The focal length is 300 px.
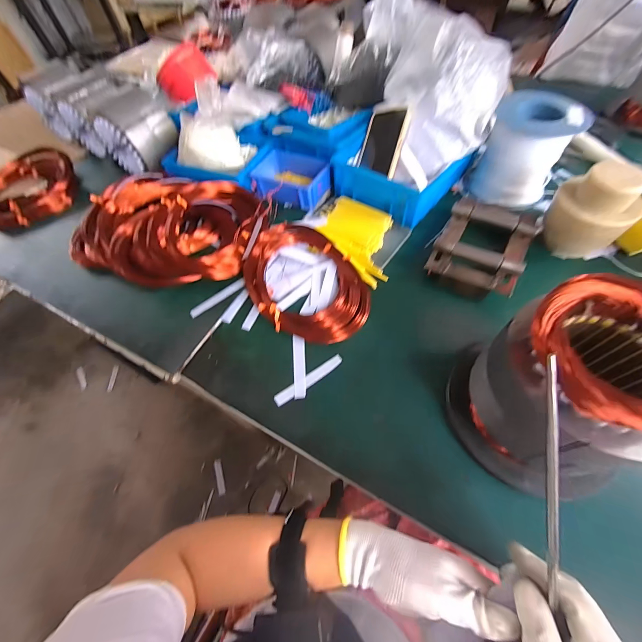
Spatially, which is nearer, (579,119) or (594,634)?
(594,634)

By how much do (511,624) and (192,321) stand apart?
502mm

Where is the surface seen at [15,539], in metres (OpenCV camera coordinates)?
(-1.020, 0.732, 1.018)

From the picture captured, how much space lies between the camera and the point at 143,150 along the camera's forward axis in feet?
2.077

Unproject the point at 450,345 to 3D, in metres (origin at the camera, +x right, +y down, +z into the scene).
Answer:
(0.188, 0.036, 0.443)

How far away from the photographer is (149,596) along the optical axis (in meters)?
0.239

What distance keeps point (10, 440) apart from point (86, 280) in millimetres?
1228

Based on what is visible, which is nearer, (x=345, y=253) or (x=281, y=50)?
(x=345, y=253)

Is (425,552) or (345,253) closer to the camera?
(425,552)

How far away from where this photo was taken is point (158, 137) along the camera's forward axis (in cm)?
64.8

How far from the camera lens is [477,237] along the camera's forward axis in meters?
0.555

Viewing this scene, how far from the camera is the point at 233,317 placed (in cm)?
49.8

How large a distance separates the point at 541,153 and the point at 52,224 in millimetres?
1035

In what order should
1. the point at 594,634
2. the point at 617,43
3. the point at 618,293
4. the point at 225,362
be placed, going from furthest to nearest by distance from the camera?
the point at 617,43
the point at 225,362
the point at 618,293
the point at 594,634

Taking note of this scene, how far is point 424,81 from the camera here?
1.619 feet

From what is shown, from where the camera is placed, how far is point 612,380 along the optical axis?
0.305 metres

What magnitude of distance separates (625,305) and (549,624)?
263mm

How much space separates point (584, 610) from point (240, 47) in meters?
1.082

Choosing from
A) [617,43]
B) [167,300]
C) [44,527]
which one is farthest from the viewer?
[44,527]

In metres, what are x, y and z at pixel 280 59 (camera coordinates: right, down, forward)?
(-0.095, -0.610, 0.711)

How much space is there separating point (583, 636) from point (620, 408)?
16.2 cm

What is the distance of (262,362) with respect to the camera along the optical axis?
458 mm

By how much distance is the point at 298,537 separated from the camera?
1.007 ft
